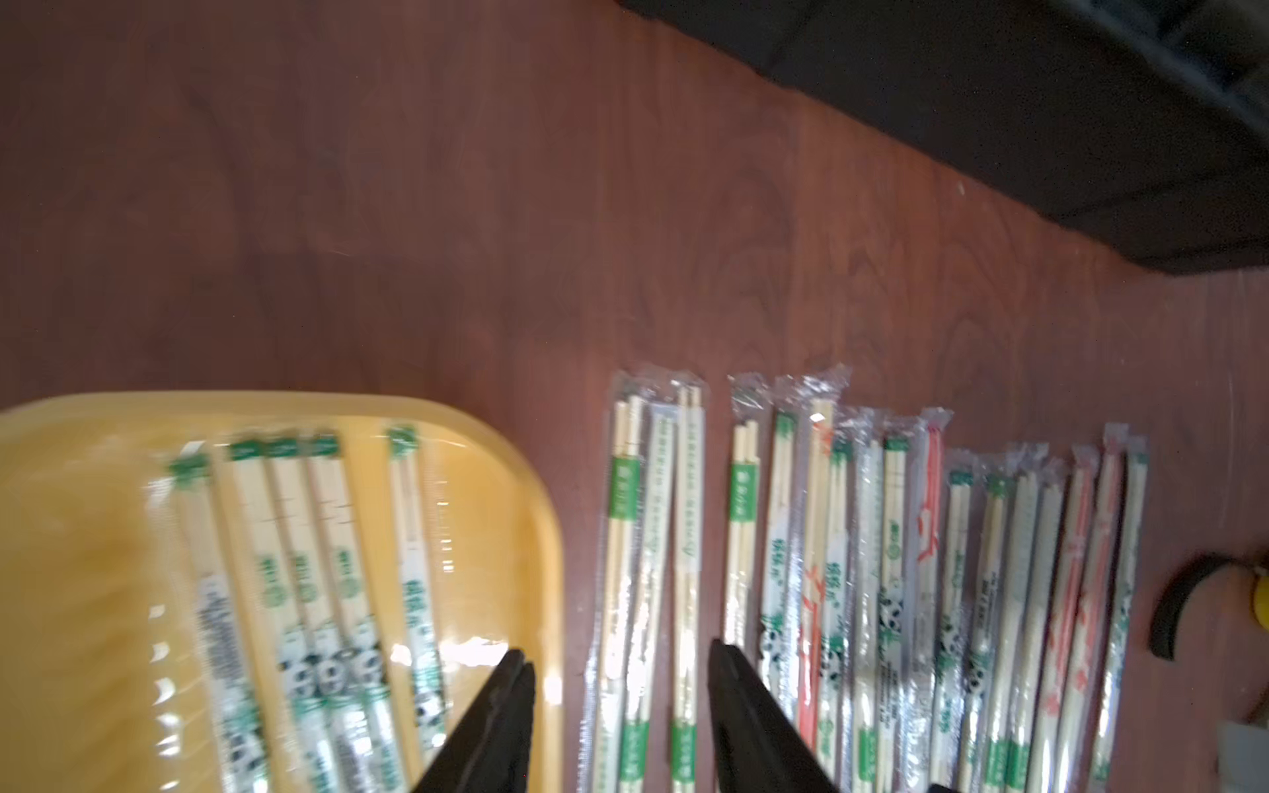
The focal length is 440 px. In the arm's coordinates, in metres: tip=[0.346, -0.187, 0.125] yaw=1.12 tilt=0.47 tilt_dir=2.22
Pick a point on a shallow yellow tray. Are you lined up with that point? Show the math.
Shallow yellow tray: at (103, 695)
Where the gripper would land: (574, 505)
Gap right in the image ≈ -0.169 m
Gap up in the image ≈ -0.048 m
Image right, in the arm's axes = (cos(yaw), sin(yaw)) = (cos(1.12), sin(1.12)) = (0.436, 0.900)
Image up, in the arm's axes = (-sin(yaw), cos(yaw)) = (-0.900, 0.436)
Move = gap right * image right + gap up * image up = -0.169 * (0.436, 0.900) + (-0.048) * (-0.900, 0.436) = (-0.030, -0.173) m
Target = tip + move = (0.346, -0.187) + (-0.030, -0.173) = (0.316, -0.360) m
Distance to move = sqrt((-0.030)^2 + (-0.173)^2) = 0.176 m
Lined up (within 0.02 m)? 0.176 >= 0.02, so no
